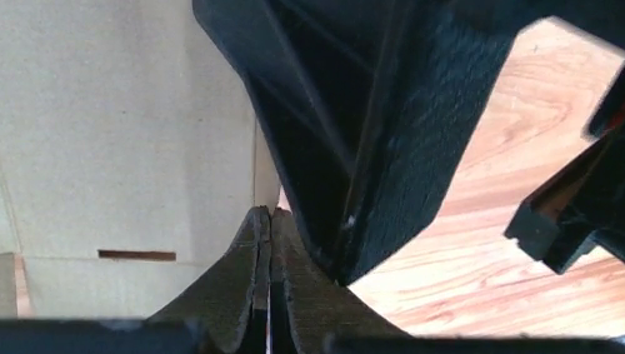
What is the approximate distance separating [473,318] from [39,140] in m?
0.235

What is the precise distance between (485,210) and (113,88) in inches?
7.07

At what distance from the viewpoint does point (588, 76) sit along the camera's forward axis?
0.808 feet

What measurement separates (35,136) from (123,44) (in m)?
0.045

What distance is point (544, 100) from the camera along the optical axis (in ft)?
0.804

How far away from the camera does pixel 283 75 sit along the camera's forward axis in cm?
11.0

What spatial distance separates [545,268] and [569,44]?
12.5cm

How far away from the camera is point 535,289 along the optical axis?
0.306 m

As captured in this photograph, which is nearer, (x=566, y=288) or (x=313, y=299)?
(x=313, y=299)

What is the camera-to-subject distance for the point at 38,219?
197mm

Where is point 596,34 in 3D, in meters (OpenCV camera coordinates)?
(0.071, -0.036, 0.138)

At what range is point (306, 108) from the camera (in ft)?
0.355

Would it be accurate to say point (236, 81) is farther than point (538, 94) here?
No

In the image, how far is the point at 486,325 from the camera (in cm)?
30.8

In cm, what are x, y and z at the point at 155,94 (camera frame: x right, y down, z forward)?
(-5.6, -2.9, 18.7)

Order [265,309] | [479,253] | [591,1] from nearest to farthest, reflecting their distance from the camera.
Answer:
[265,309] → [591,1] → [479,253]

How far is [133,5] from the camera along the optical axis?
6.72 inches

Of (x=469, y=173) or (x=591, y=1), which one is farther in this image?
(x=469, y=173)

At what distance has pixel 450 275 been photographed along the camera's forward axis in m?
0.280

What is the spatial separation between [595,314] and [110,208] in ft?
0.940

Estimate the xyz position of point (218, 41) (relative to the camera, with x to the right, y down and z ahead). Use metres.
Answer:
(-0.022, -0.032, 0.124)

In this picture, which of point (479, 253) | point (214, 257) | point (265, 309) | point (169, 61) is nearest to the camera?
point (265, 309)

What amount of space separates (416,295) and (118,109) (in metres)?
0.174
